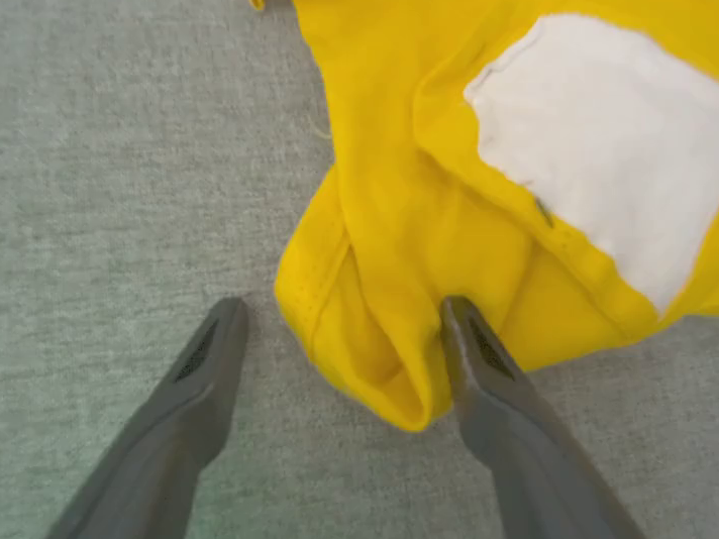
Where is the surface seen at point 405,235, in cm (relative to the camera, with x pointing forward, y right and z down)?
(10.5, 0.9, -0.7)

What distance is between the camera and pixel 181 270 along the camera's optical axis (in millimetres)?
106

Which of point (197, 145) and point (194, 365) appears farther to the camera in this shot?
point (197, 145)

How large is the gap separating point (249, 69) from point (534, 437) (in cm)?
10.0

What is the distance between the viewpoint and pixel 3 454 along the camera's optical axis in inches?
3.78

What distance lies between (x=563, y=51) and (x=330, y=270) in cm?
7.8

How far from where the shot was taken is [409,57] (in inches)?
4.59

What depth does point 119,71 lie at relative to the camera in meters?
0.113

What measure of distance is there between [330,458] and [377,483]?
0.011 metres

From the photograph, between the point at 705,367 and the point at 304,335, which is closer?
the point at 304,335

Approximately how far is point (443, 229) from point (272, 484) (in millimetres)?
63

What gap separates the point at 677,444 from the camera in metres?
0.118

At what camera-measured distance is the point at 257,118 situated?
0.377 ft

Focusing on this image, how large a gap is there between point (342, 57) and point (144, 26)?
49mm

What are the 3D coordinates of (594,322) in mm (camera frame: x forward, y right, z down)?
(105, 49, 11)

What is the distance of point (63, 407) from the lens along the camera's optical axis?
0.099 m

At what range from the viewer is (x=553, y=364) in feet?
0.377

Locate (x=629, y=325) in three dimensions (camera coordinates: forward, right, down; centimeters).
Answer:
(10.3, 5.6, 1.2)

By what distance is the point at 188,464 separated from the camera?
0.074m

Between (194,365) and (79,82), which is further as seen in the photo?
(79,82)
